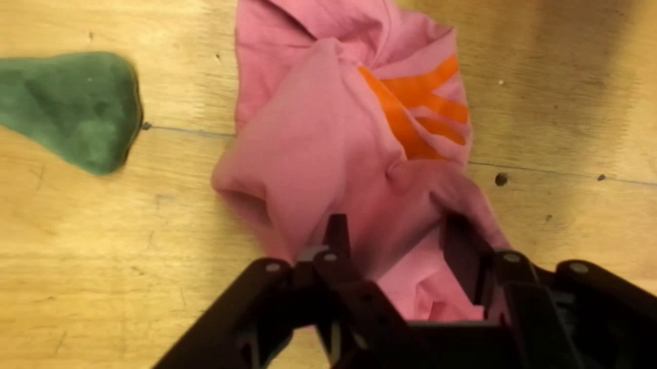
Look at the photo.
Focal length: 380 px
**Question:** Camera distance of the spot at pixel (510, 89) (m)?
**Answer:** 0.247 m, roughly.

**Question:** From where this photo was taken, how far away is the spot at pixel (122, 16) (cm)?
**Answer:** I'd estimate 20.5 cm.

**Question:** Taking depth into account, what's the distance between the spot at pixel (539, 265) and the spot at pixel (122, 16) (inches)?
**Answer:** roughly 12.5 in

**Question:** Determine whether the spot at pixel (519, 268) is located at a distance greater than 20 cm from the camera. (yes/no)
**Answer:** no

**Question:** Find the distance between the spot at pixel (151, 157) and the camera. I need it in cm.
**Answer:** Somewhere near 22.2 cm.

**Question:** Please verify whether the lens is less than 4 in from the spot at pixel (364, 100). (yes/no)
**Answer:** no

